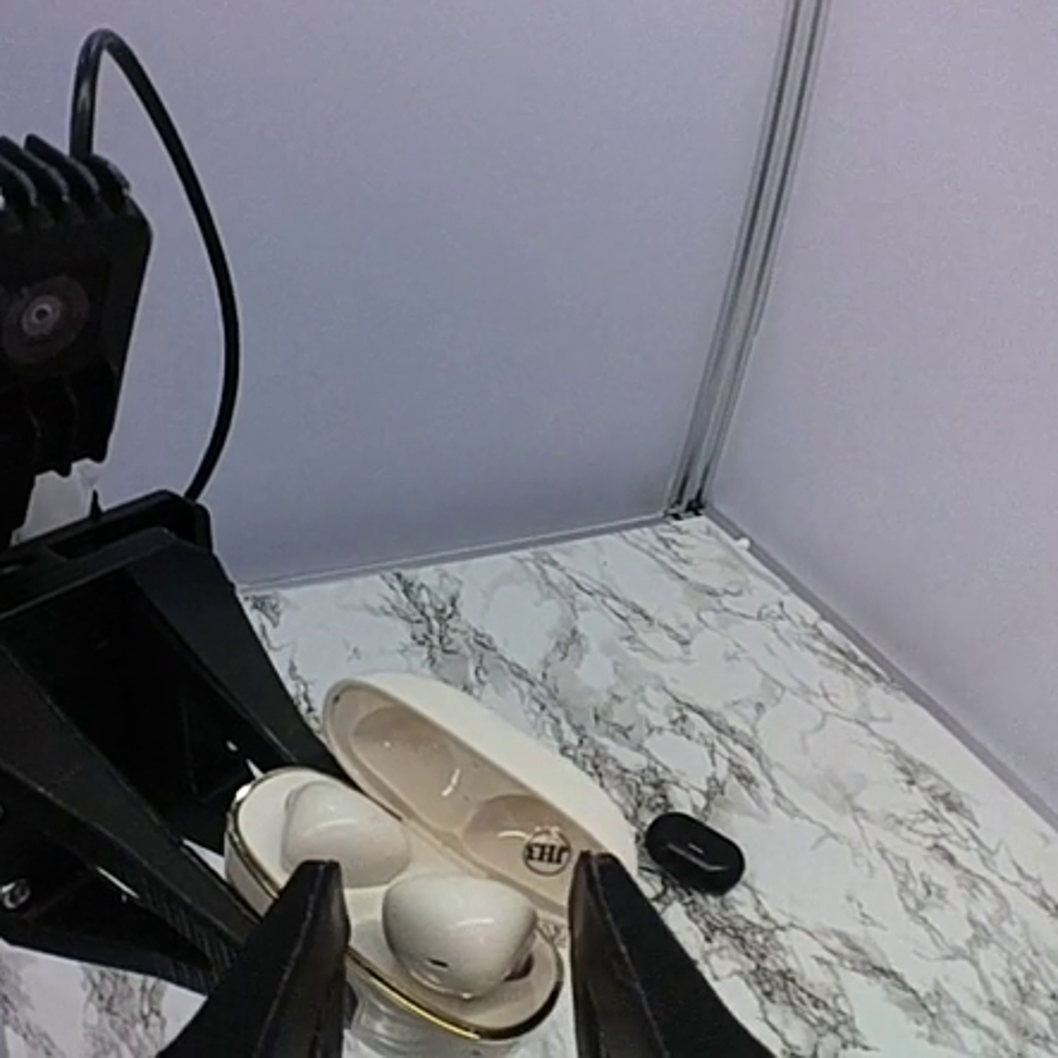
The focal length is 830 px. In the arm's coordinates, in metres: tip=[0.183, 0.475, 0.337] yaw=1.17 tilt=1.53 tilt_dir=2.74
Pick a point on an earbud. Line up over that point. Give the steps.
Earbud: at (459, 932)
Where the gripper would land: (461, 896)
Error right in the picture: about 0.000 m
Error up in the picture: about -0.007 m
Picture right, in the arm's axes = (cos(yaw), sin(yaw)) = (cos(1.17), sin(1.17)) = (0.390, 0.921)
Picture up, in the arm's axes = (-sin(yaw), cos(yaw)) = (-0.921, 0.390)
Move = error right * picture right + error up * picture up = 0.000 * (0.390, 0.921) + (-0.007) * (-0.921, 0.390) = (0.006, -0.003) m
Goal = tip + move = (0.183, 0.475) + (0.006, -0.003) = (0.189, 0.472) m
Length of the move = sqrt(0.006^2 + (-0.003)^2) = 0.007 m
Already lined up (within 0.02 m)? 0.007 < 0.02, so yes
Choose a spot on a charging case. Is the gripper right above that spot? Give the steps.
Charging case: at (490, 806)
Where the gripper would land: (461, 896)
Error right in the picture: about 0.004 m
Error up in the picture: about 0.016 m
Picture right, in the arm's axes = (cos(yaw), sin(yaw)) = (cos(1.17), sin(1.17)) = (0.390, 0.921)
Picture up, in the arm's axes = (-sin(yaw), cos(yaw)) = (-0.921, 0.390)
Move = error right * picture right + error up * picture up = 0.004 * (0.390, 0.921) + 0.016 * (-0.921, 0.390) = (-0.013, 0.010) m
Goal = tip + move = (0.183, 0.475) + (-0.013, 0.010) = (0.170, 0.485) m
Length of the move = sqrt((-0.013)^2 + 0.010^2) = 0.016 m
Lined up (within 0.02 m)? 0.016 < 0.02, so yes
